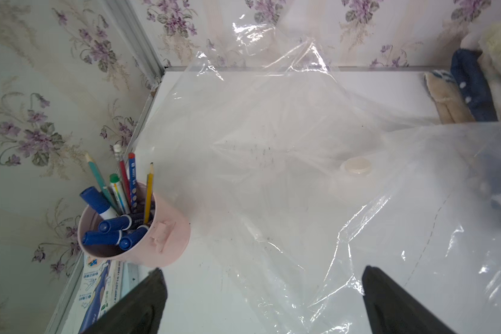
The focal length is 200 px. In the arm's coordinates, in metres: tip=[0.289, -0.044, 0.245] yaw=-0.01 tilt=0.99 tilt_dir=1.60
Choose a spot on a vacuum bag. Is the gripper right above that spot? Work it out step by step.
Vacuum bag: at (294, 142)
Where the gripper would land: (276, 285)
Error right in the image ≈ 0.042 m
Error up in the image ≈ 0.241 m
Image right, in the arm's axes = (cos(yaw), sin(yaw)) = (cos(-0.01), sin(-0.01)) = (1.000, -0.010)
Image up, in the arm's axes = (-sin(yaw), cos(yaw)) = (0.010, 1.000)
Move = error right × image right + error up × image up = 0.042 × (1.000, -0.010) + 0.241 × (0.010, 1.000) = (0.044, 0.241) m
Goal = tip + move = (0.289, -0.044) + (0.044, 0.241) = (0.333, 0.197) m
Length of the move = √(0.044² + 0.241²) = 0.245 m
Lined up (within 0.02 m)? 0.245 ≥ 0.02, so no
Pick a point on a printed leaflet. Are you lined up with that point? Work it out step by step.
Printed leaflet: at (92, 285)
Where the gripper would land: (276, 285)
Error right in the image ≈ -0.246 m
Error up in the image ≈ 0.000 m
Image right, in the arm's axes = (cos(yaw), sin(yaw)) = (cos(-0.01), sin(-0.01)) = (1.000, -0.010)
Image up, in the arm's axes = (-sin(yaw), cos(yaw)) = (0.010, 1.000)
Move = error right × image right + error up × image up = -0.246 × (1.000, -0.010) + 0.000 × (0.010, 1.000) = (-0.246, 0.002) m
Goal = tip + move = (0.289, -0.044) + (-0.246, 0.002) = (0.043, -0.042) m
Length of the move = √((-0.246)² + 0.002²) = 0.246 m
Lined up (within 0.02 m)? 0.246 ≥ 0.02, so no
